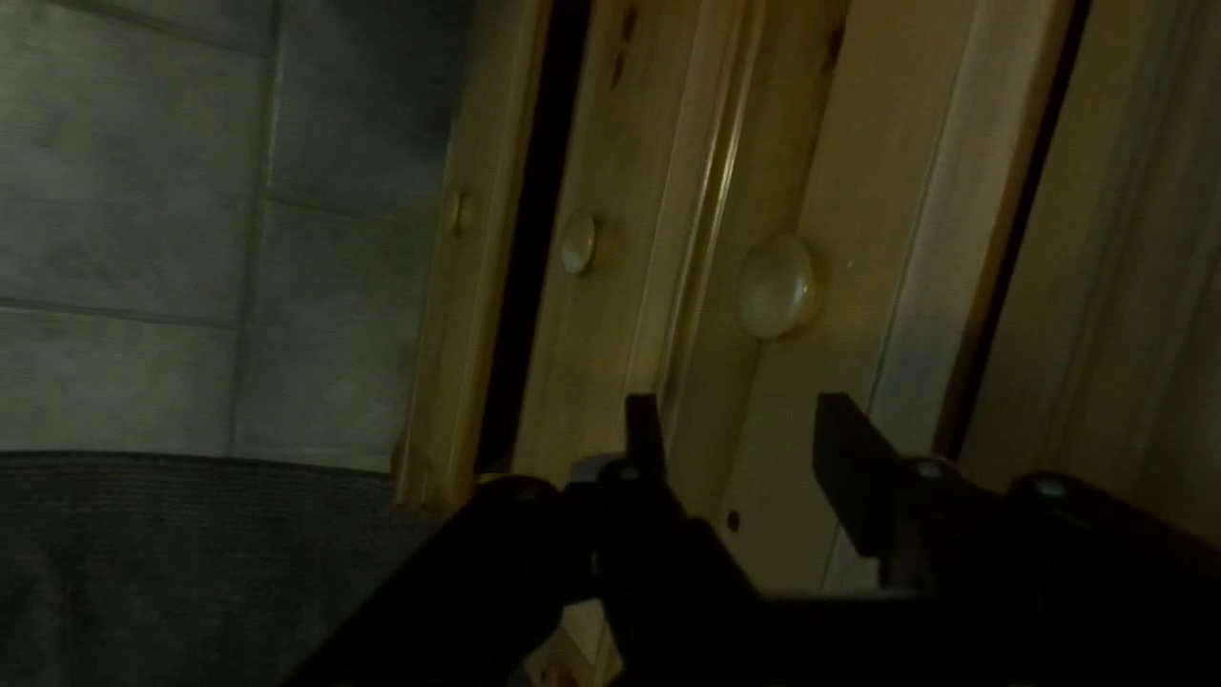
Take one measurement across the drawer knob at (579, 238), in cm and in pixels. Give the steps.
True size ≈ 4.7 cm
Edges: (572, 273), (585, 212)
Apparent size = √((585 - 572)² + (273 - 212)²) = 62 px
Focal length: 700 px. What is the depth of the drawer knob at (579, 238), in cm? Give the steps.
Distance from the camera = focal length · true size / apparent size = 700 · 4.7 / 62 = 53.1 cm
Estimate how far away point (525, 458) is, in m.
0.581
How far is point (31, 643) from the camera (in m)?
0.828
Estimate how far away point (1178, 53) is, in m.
0.194
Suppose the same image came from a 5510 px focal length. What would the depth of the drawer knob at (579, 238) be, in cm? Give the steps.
Distance from the camera = focal length · true size / apparent size = 5510 · 4.7 / 62 = 417.7 cm
